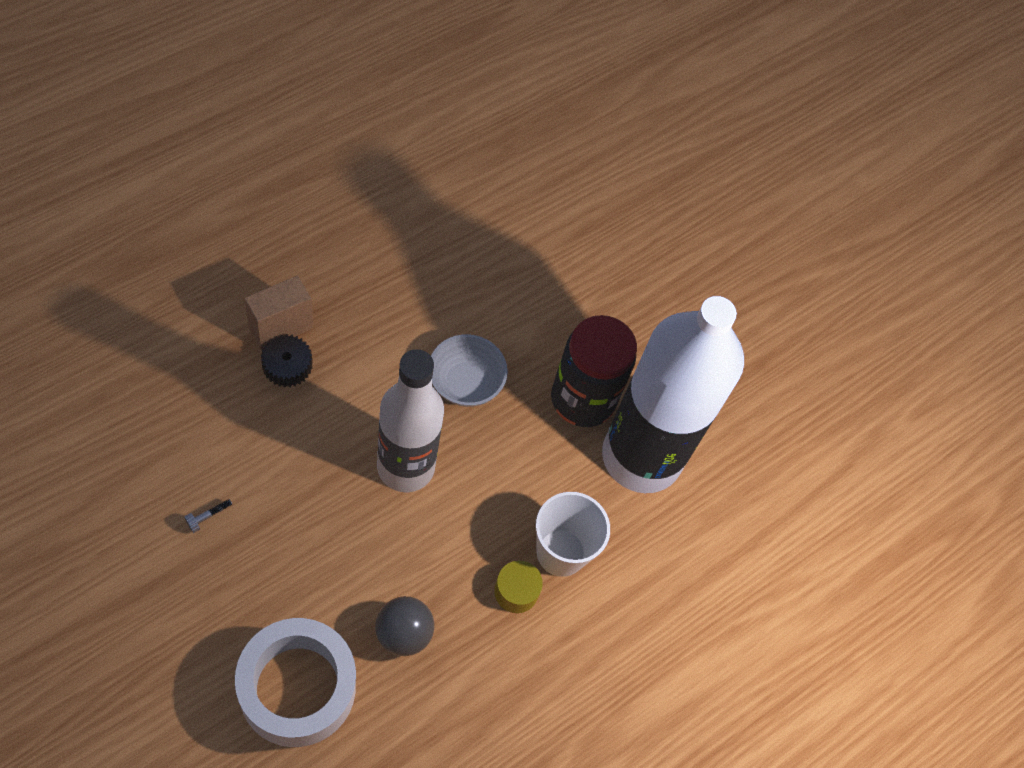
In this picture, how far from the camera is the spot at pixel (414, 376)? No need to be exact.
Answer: about 1.1 metres
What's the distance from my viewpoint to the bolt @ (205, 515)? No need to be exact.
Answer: about 1.3 metres
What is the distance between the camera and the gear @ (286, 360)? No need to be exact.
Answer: about 1.4 metres
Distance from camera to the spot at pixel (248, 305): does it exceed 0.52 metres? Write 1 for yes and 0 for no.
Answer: 1
